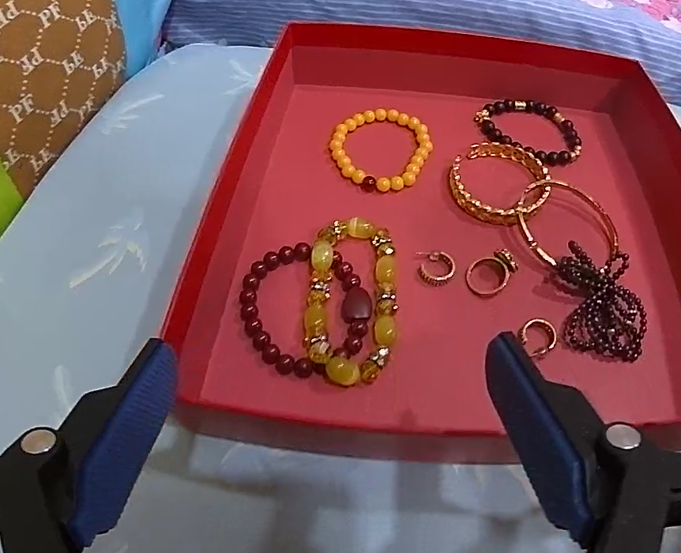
**20 centimetres — is the point at (483,122) closer than that to the camera?**
no

**In three-dimensional space, how far apart are the point at (122,29) and the point at (483,122)?**
Around 26.5 centimetres, point to point.

**Find the distance between the point at (295,355) and the camera.**
It's about 20.1 centimetres away.

